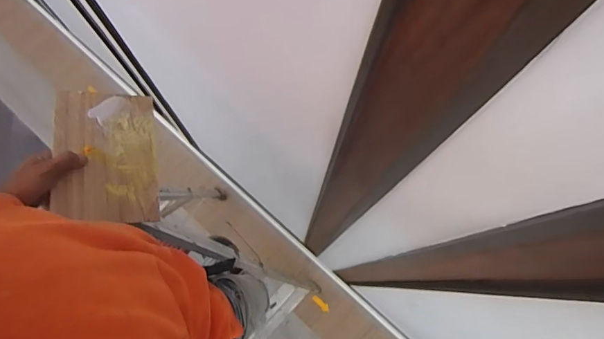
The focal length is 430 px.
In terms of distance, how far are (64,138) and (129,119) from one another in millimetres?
107

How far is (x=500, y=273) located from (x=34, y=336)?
0.523m

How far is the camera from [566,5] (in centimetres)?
20.0

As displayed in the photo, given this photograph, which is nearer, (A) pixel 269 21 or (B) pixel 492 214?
(B) pixel 492 214

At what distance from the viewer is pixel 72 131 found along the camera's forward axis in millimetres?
704

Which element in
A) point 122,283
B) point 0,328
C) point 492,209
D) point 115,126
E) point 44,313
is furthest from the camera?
point 115,126

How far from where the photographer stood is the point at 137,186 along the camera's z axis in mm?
699

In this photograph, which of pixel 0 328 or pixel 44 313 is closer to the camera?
pixel 0 328

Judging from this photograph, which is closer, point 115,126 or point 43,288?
point 43,288

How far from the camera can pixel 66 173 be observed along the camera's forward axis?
2.183 ft

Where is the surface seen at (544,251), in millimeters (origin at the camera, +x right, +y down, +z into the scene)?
(229, 78, 403)

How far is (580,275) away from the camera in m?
0.394

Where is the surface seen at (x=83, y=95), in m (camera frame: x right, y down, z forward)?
(-0.382, -0.129, 0.742)

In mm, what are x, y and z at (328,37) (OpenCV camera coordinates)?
(91, -452, 1450)

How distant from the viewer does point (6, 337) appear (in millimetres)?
202

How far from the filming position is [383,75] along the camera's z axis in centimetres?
38.7

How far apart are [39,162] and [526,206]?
65.0 centimetres

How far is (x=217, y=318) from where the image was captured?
547mm

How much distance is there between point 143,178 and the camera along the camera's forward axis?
70.8 cm

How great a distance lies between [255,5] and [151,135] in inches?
30.68

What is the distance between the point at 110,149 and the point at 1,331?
552 mm

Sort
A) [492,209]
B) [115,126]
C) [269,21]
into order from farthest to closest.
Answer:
[269,21] > [115,126] > [492,209]

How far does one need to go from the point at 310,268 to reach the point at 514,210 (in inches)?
102.24
